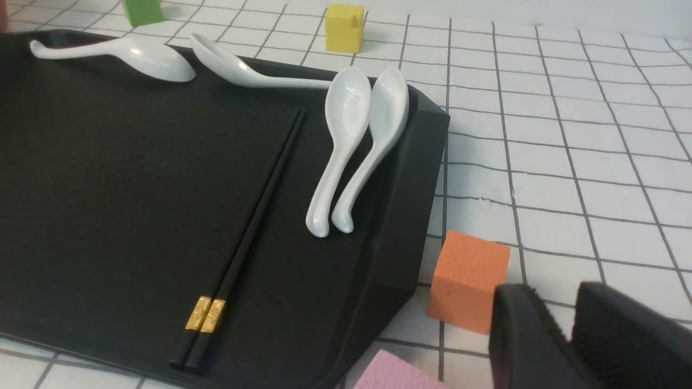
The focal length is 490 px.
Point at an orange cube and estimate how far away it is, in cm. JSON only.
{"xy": [467, 280], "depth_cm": 24.6}
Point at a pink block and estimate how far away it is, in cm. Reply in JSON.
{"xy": [394, 373], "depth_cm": 20.9}
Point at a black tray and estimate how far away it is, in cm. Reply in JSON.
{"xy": [108, 179], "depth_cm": 34.7}
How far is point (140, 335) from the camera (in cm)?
25.8
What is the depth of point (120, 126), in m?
0.393
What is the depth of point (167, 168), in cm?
35.7
